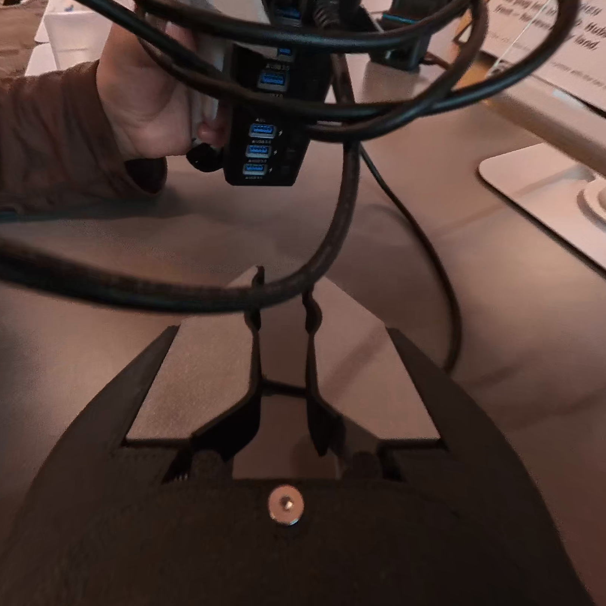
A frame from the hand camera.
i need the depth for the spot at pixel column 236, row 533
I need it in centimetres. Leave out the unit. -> 4.7
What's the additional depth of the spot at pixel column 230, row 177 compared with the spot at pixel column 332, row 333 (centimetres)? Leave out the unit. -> 9.9
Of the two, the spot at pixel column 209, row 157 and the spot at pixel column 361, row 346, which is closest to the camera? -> spot at pixel column 361, row 346
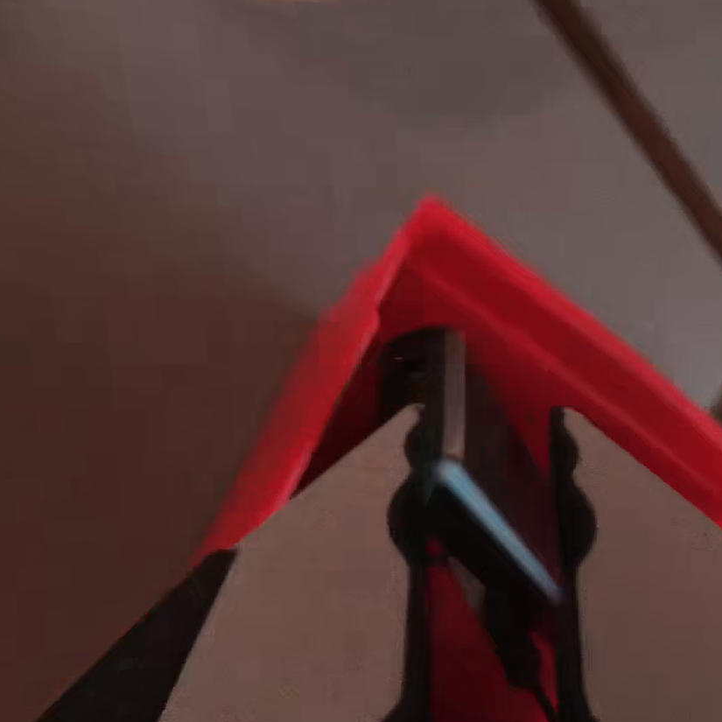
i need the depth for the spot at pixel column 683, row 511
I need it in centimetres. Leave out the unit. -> 9.3
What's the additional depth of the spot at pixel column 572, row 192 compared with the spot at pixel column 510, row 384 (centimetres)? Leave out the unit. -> 8.9
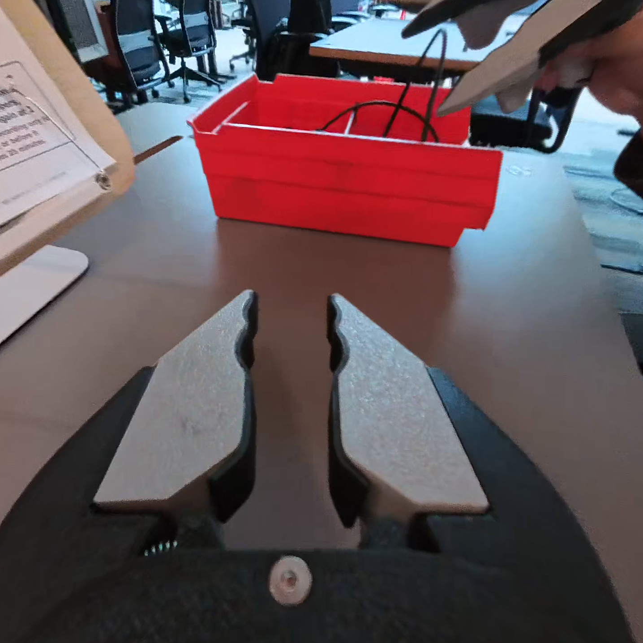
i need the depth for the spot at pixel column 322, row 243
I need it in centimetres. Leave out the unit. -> 38.4
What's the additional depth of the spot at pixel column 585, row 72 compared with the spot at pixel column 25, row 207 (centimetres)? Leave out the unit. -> 8.0
